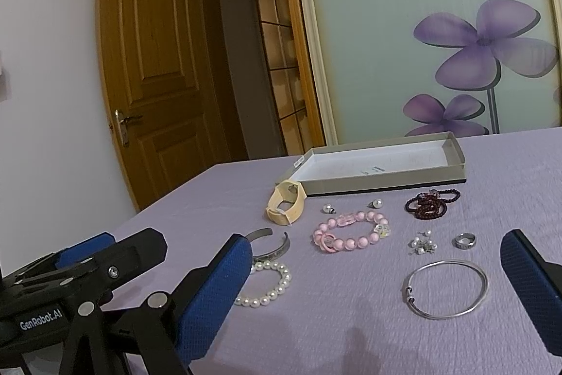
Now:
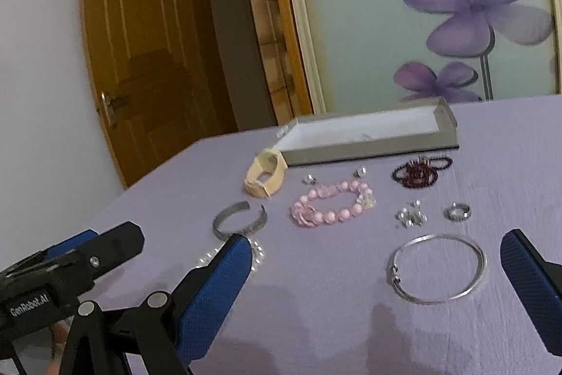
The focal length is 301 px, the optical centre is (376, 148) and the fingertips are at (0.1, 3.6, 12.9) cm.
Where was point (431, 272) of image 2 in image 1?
[440, 293]
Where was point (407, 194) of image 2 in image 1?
[419, 224]
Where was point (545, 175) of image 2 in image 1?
[545, 206]
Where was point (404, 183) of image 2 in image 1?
[416, 214]
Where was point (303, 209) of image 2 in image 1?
[324, 236]
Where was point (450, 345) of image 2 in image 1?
[456, 353]
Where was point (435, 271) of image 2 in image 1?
[444, 292]
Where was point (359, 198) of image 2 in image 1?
[376, 228]
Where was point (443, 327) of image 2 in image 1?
[451, 338]
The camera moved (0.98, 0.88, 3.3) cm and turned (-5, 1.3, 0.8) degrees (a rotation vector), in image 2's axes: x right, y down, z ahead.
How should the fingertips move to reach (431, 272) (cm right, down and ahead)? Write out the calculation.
Match in image 1: (440, 293)
Lens distortion: too large to triangulate
Estimated depth ≈ 20.0 cm
Right of the camera ≈ 3.9 cm
Down from the camera ≈ 8.9 cm
From the fingertips = (right, down, depth) - fingertips = (3.9, 8.9, 20.0) - (0.1, 3.6, 12.9) = (3.8, 5.3, 7.1) cm
Would the fingertips close on that exact spot? no
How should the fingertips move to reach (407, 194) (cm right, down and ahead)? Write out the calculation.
Match in image 1: (419, 224)
Lens distortion: small
Without the rotation = (419, 224) rotated by (5, -1.3, -0.8) degrees = (412, 196)
Shift in x = 412 - 407 = 5 px, too small to triangulate
Estimated depth ≈ 30.6 cm
Right of the camera = (x - centre x) · depth / focal length = (407 - 376) · 30.6 / 301 = 3.2 cm
Down from the camera = (y - centre y) · depth / focal length = (194 - 148) · 30.6 / 301 = 4.7 cm
From the fingertips = (right, down, depth) - fingertips = (3.2, 4.7, 30.6) - (0.1, 3.6, 12.9) = (3.1, 1.1, 17.7) cm
Would the fingertips close on that exact spot? no
